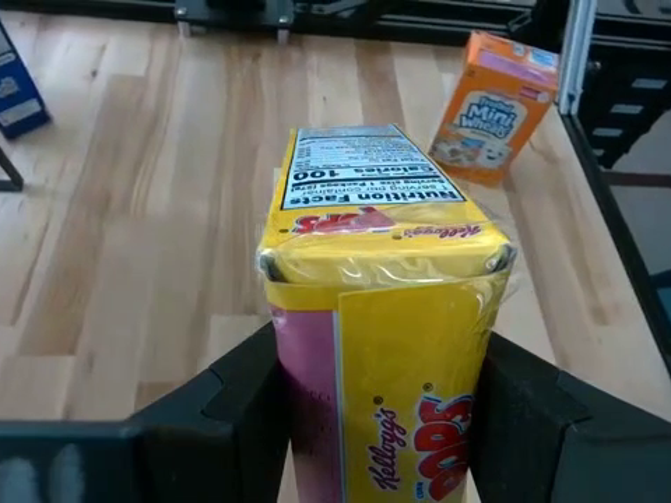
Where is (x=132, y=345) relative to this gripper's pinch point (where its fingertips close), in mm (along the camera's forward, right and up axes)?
(209, -154, -47)

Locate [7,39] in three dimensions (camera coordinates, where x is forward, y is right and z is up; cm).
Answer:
(33.9, -24.8, 16.0)

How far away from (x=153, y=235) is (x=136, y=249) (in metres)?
0.02

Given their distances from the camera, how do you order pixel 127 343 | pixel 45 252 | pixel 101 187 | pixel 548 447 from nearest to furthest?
1. pixel 548 447
2. pixel 127 343
3. pixel 45 252
4. pixel 101 187

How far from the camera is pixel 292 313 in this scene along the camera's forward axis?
0.244 ft

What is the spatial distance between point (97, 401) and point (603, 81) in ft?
2.23

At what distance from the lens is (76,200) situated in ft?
1.23

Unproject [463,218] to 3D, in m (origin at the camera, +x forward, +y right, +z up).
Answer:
(0.081, 0.023, 0.006)

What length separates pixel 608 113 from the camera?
2.108 ft

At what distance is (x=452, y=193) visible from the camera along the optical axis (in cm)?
9.3

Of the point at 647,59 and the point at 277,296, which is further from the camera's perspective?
the point at 647,59

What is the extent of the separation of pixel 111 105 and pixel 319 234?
0.43m

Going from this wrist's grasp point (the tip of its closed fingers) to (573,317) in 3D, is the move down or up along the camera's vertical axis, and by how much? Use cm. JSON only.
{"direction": "down", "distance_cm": 3.6}

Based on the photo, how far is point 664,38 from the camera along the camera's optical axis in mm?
591

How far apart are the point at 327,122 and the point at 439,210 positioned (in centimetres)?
39.4

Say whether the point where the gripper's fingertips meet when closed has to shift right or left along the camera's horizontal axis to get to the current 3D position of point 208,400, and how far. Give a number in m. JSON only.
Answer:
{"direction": "left", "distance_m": 0.028}

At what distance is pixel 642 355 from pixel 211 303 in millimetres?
348

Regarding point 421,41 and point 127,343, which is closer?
point 127,343

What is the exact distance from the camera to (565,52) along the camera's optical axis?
1.700 ft

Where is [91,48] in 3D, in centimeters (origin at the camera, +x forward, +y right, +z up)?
(46.8, -25.4, 21.2)

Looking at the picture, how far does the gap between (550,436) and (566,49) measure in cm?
57.0

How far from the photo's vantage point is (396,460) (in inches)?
3.24

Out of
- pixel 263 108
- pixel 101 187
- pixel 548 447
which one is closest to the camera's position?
pixel 548 447

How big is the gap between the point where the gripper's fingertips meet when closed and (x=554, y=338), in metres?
0.31

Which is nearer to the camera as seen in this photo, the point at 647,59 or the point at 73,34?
the point at 73,34

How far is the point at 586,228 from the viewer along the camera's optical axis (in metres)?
0.43

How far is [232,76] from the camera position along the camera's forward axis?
0.47m
